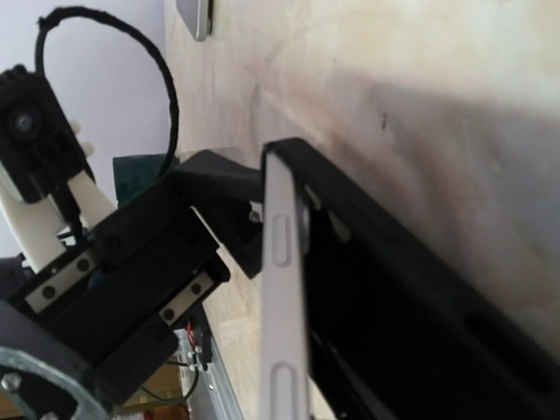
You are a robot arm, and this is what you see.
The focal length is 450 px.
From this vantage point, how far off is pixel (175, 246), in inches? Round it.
About 8 inches from the camera.
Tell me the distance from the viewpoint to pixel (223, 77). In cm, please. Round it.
Close to 30 centimetres.
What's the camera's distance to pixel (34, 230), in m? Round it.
Maybe 0.20 metres.
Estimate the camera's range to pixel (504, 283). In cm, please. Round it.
9 centimetres from the camera.
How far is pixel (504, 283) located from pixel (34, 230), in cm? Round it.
Close to 20 centimetres.
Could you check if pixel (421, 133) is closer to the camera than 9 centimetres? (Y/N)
N
